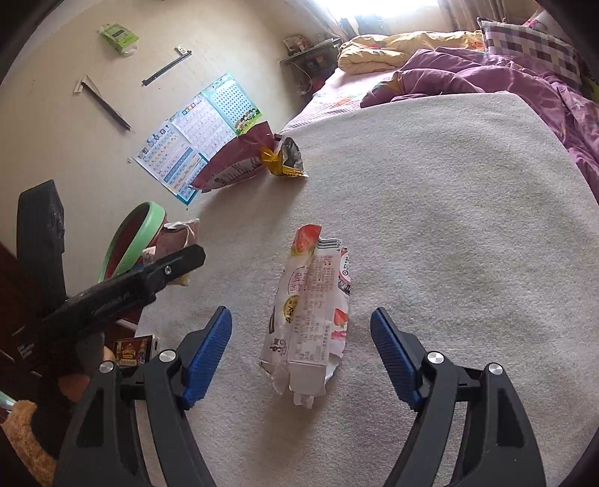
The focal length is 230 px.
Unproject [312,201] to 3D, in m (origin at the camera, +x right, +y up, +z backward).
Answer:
(0.013, 0.049, -0.216)

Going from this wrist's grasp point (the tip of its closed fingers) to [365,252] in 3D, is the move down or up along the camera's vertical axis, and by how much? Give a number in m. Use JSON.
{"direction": "up", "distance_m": 0.037}

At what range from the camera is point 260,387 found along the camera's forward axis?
14.2cm

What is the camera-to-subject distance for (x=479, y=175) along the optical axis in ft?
0.46

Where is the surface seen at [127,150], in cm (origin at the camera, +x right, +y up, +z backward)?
(-115.5, 68.8, -111.4)

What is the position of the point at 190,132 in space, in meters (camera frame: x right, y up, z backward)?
(-0.844, 0.927, -1.462)

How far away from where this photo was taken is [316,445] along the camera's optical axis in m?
0.10

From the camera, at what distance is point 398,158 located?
0.19 metres

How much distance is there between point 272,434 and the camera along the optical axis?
0.385 feet

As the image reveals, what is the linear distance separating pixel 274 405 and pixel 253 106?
234.2cm

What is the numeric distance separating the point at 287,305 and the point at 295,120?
1336mm

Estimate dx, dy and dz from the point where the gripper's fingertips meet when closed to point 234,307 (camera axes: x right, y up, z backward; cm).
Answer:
(-5.9, -1.2, -6.5)

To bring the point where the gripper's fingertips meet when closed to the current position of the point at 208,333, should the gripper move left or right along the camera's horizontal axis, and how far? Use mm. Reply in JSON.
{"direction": "left", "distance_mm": 41}

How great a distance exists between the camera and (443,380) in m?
0.06

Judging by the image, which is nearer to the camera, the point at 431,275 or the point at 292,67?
the point at 431,275

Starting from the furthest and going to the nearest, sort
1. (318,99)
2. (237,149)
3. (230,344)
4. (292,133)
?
(318,99) → (292,133) → (237,149) → (230,344)

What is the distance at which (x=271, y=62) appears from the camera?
190.1 cm

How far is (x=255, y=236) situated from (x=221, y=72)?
2.14m

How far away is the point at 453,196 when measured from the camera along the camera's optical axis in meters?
0.14

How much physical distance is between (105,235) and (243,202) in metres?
1.45

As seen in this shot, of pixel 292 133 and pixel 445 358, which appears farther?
pixel 292 133

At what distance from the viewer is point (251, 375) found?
150mm

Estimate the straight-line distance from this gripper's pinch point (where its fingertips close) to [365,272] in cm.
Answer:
5.5

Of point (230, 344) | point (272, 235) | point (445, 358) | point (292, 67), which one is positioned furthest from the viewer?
point (292, 67)

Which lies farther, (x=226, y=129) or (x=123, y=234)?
(x=226, y=129)

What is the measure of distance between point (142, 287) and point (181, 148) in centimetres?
174.9

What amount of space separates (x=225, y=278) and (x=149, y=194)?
1.52 metres
